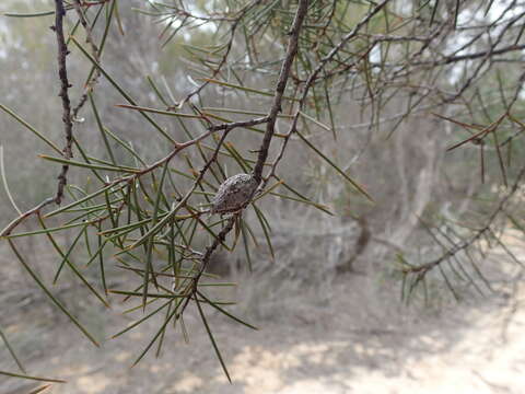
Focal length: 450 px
### For this image, determine the depth of the woody seed capsule. Don't use digits.
Seven inches.

### How long is the woody seed capsule from one end to the other? Don't use digits.
One inch.

